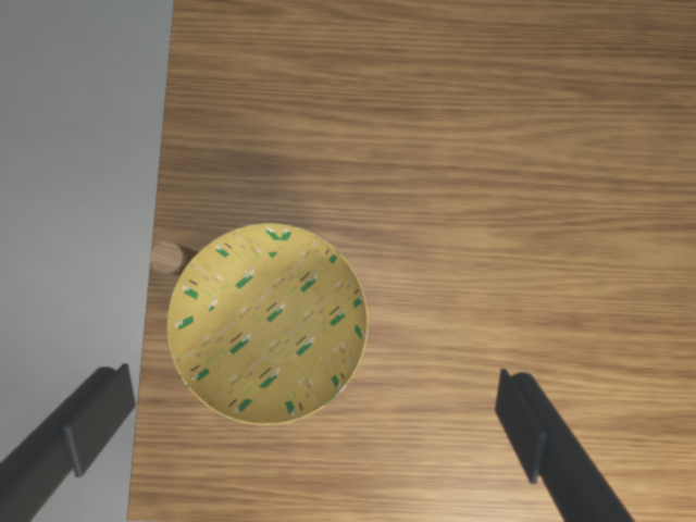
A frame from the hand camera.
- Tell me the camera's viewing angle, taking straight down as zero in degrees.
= 6
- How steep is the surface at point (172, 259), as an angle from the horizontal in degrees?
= 0
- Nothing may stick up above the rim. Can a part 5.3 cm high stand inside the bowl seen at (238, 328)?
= yes
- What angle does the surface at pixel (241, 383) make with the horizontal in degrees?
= 51
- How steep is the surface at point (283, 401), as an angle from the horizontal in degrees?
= 61
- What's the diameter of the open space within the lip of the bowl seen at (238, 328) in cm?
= 19.5
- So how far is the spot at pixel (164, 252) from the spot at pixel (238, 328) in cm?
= 12.8
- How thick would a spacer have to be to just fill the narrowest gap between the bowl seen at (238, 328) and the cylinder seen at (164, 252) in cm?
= 0.5
